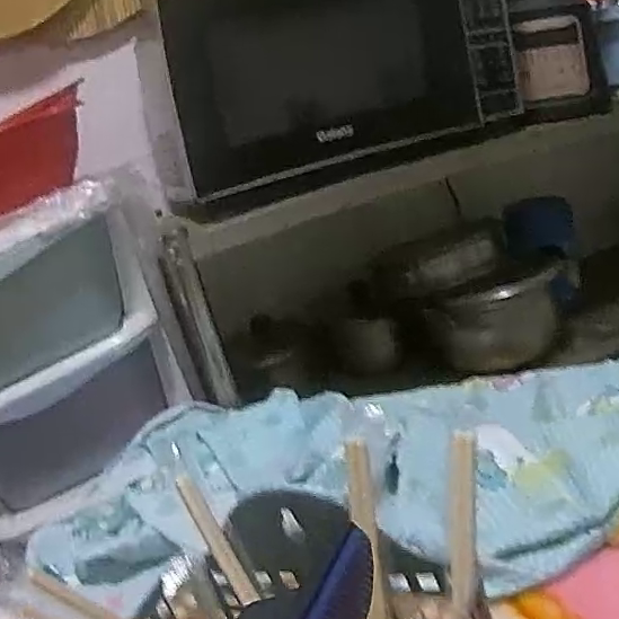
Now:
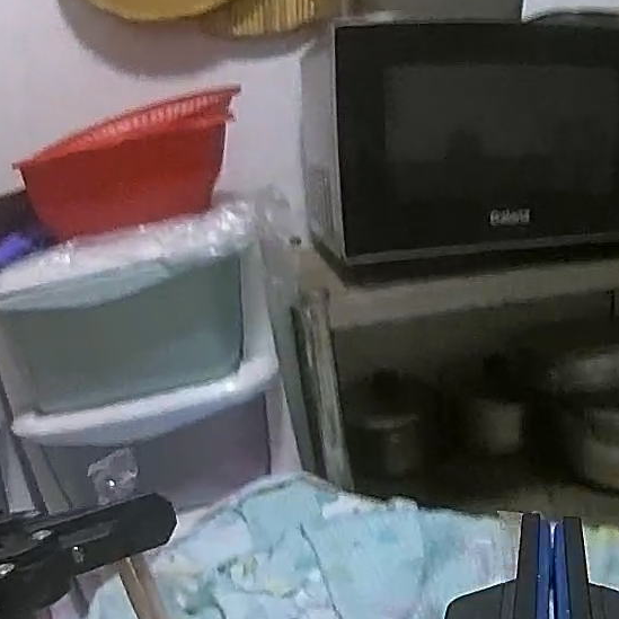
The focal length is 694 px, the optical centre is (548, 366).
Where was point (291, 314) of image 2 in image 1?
[159, 265]
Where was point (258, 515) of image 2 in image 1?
[160, 442]
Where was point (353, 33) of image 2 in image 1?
[173, 1]
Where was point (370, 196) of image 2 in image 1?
[209, 139]
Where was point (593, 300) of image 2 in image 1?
[441, 216]
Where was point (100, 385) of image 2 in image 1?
[4, 366]
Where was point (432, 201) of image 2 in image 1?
[264, 132]
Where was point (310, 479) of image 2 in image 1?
[202, 406]
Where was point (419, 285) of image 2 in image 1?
[266, 208]
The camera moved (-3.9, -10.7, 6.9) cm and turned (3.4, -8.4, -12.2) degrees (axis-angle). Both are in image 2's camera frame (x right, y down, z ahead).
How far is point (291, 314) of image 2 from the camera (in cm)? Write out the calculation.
In image 1: (159, 265)
Lens distortion: too large to triangulate
Depth by eye ~ 77.1 cm
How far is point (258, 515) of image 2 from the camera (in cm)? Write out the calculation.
In image 1: (160, 442)
Lens distortion: too large to triangulate
Depth by eye ~ 64.7 cm
